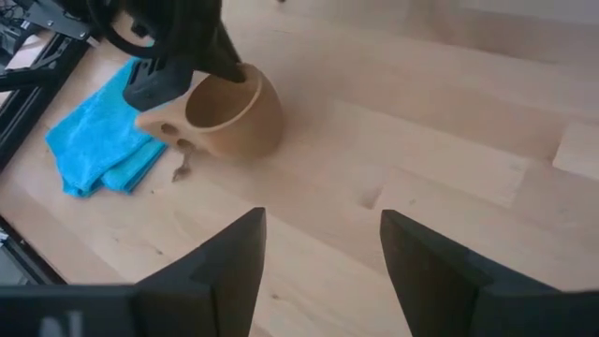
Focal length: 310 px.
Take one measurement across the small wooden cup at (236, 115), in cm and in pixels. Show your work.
Real size ≈ 13.4 cm
Opposite edges: (164, 141), (278, 101)
Size in pixels = √((278 − 164)² + (141 − 101)²) = 121 px
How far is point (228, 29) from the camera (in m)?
0.421
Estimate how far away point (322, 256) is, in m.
0.281
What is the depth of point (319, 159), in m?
0.314
